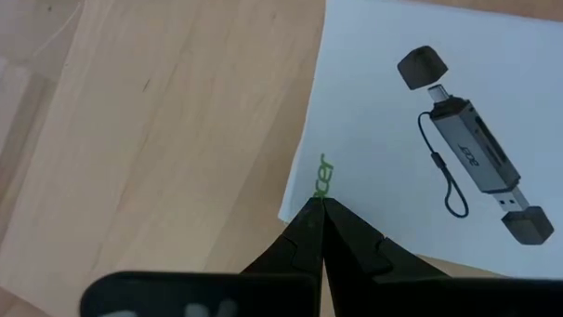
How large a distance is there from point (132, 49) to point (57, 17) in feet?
0.113

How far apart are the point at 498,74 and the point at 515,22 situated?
0.70 inches

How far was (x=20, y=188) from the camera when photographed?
0.130 meters

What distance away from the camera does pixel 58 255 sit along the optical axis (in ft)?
0.430

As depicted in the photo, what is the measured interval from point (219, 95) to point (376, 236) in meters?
0.078

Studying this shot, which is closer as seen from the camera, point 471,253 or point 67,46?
point 471,253

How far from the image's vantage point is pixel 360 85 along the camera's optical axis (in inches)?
4.17

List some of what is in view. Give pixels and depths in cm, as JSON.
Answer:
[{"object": "white card", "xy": [450, 128], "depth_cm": 9.8}]

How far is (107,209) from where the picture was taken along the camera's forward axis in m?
0.127

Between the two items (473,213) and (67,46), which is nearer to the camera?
(473,213)

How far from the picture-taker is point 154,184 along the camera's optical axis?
12.4 centimetres

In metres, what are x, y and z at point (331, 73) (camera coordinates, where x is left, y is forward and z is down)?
(-0.018, 0.110, -0.031)

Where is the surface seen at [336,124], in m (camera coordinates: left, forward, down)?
(-0.020, 0.109, -0.012)

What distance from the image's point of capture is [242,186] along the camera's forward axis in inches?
4.72

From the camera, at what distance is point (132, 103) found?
0.400 ft

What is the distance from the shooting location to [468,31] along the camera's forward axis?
0.098m

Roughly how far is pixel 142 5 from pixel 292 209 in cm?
9.9
